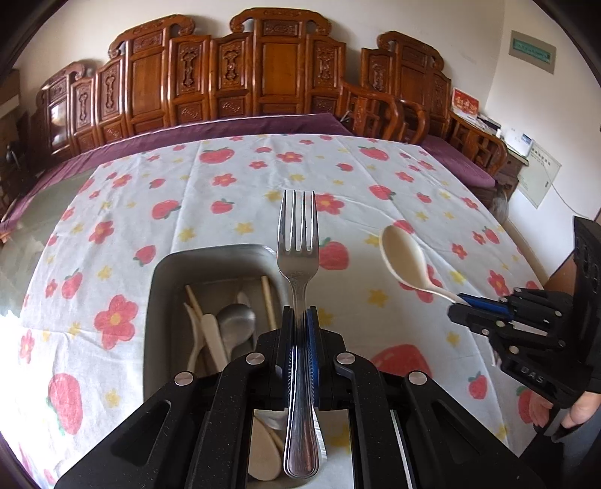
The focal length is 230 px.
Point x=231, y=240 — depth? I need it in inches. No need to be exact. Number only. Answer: 12
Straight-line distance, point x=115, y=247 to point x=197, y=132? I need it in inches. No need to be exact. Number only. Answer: 31
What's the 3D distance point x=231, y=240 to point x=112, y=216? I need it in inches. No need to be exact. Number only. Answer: 10
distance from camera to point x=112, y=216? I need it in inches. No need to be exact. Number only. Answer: 12
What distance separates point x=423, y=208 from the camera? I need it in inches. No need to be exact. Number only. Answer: 15
